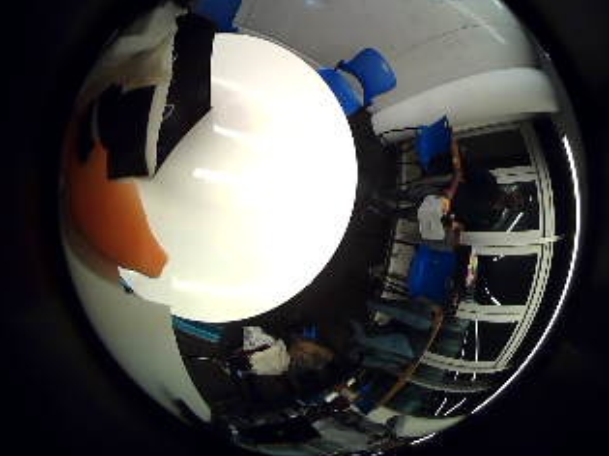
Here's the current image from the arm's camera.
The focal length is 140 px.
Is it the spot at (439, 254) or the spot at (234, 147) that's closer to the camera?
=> spot at (234, 147)
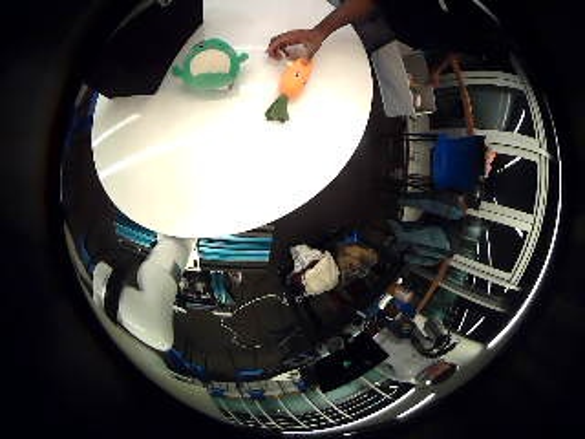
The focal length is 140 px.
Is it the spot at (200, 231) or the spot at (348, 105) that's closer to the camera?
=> spot at (200, 231)
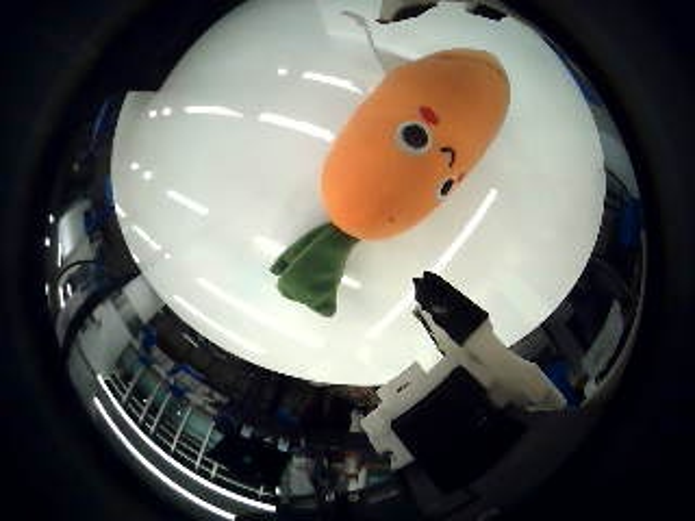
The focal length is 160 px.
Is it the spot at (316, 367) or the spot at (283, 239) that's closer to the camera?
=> spot at (283, 239)
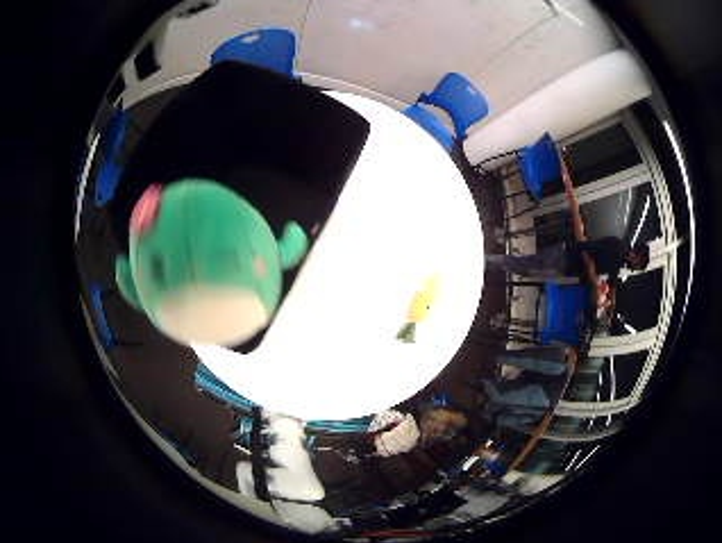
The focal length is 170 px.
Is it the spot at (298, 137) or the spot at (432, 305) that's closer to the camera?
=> spot at (298, 137)
